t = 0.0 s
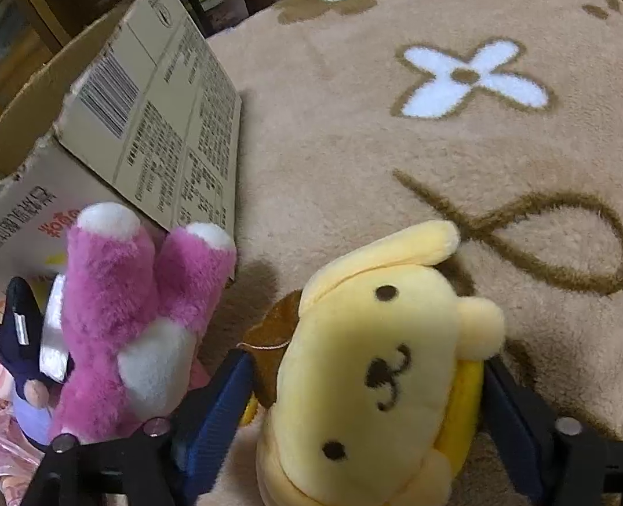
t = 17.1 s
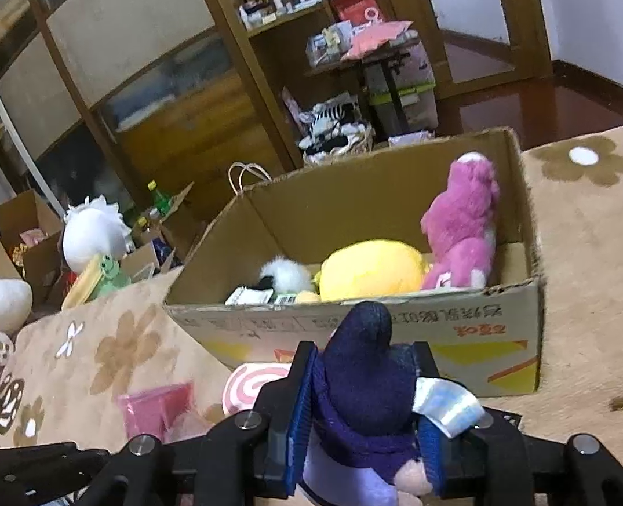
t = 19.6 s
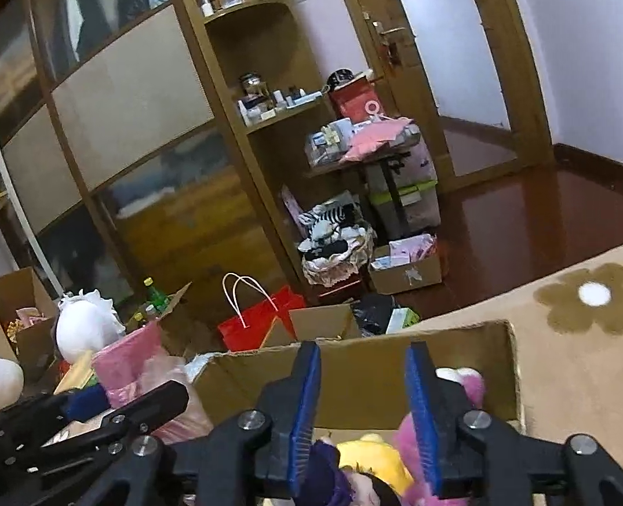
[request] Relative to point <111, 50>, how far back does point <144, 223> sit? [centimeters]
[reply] 37.0
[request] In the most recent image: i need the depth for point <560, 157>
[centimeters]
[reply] 167.5
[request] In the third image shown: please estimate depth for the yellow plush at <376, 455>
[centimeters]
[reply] 19.9
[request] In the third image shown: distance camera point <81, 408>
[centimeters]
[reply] 16.7
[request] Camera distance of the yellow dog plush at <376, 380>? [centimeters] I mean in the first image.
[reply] 8.7
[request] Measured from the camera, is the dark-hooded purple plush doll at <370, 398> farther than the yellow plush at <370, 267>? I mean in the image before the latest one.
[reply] nope
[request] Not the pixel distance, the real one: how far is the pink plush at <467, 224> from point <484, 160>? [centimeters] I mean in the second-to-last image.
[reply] 4.1
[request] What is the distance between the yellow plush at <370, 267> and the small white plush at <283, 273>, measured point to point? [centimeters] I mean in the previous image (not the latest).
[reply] 10.0
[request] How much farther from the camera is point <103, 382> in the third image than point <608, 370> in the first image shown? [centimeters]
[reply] 8.8
